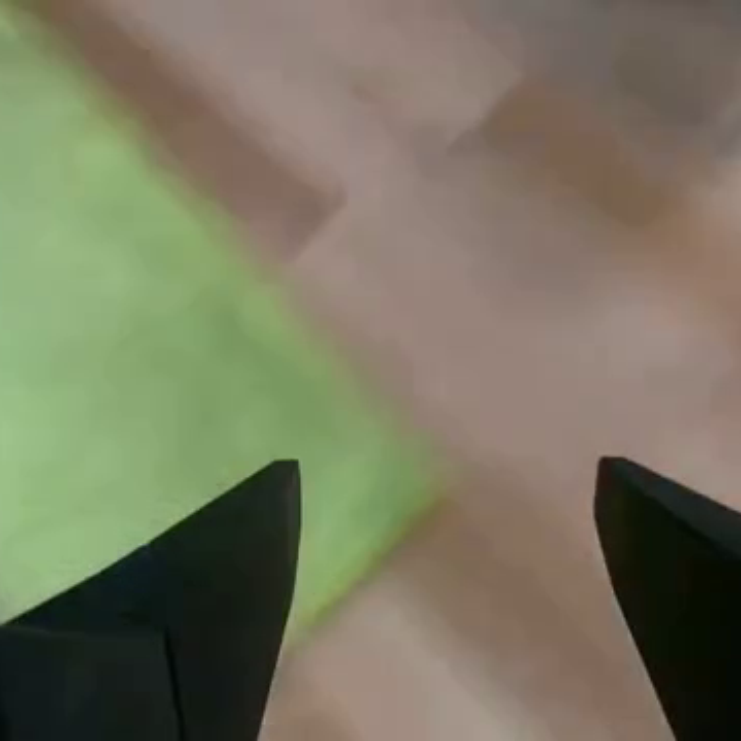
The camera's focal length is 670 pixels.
Operator: Which side of the fingers is the lime green towel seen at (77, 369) on, and how far over?
Robot: left by 129 millimeters
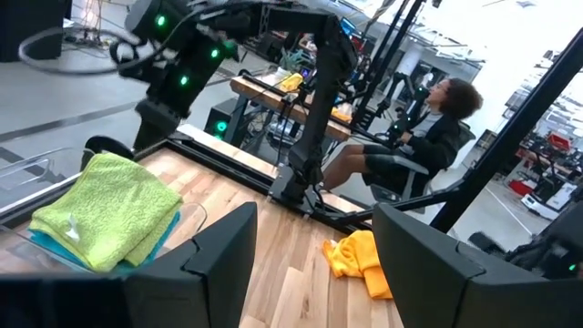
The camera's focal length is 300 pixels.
Operator: Which side of the fingers is the lime green towel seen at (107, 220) on, and how far over?
Robot: left by 291 millimeters
